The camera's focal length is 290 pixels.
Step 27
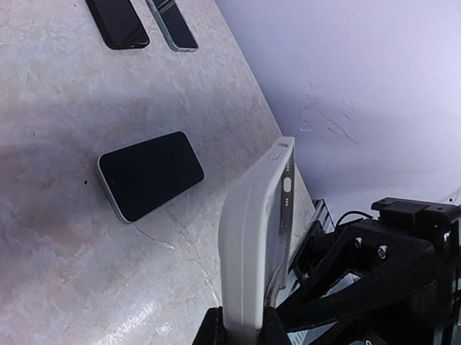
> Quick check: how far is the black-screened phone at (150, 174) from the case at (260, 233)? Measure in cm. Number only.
24.4
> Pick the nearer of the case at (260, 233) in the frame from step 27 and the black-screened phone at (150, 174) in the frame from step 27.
case
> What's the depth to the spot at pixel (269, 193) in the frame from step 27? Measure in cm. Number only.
7.4
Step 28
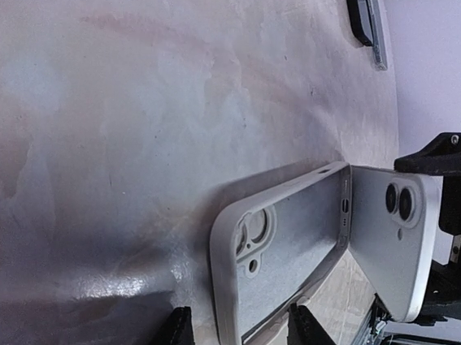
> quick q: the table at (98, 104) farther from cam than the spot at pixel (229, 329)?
No.
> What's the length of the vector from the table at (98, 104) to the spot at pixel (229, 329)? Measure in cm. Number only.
9.6
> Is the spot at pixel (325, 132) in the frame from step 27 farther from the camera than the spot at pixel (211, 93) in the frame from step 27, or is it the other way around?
spot at pixel (325, 132) in the frame from step 27
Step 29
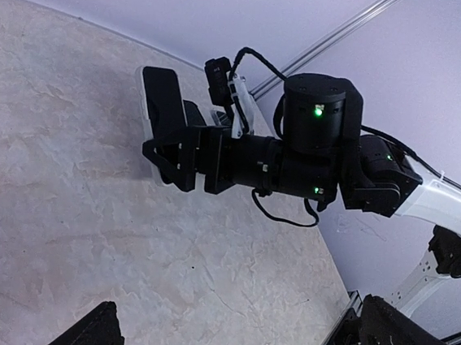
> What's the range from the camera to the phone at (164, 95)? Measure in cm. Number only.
34.2
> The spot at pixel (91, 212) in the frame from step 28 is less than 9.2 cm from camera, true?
Yes.
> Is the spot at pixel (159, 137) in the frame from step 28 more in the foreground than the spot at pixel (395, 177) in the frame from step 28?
Yes.
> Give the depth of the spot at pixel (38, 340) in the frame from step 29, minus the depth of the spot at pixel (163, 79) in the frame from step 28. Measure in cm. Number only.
8.8
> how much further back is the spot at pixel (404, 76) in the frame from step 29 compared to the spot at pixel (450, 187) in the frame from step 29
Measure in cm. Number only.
44.9
